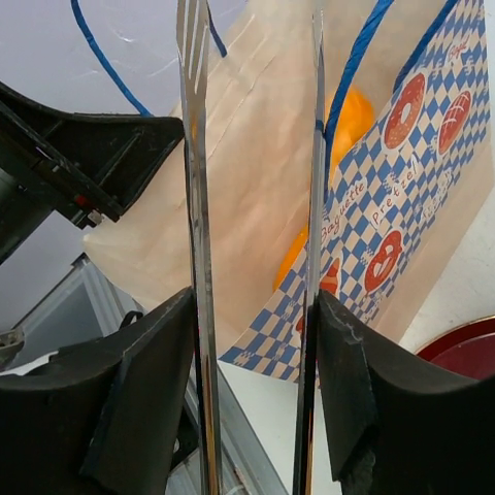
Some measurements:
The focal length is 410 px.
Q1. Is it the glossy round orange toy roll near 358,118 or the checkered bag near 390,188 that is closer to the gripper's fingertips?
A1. The checkered bag

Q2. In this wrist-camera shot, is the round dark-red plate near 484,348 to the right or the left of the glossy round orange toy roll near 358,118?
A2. Right

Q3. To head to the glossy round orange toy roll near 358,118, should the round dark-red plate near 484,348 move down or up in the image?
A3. Up

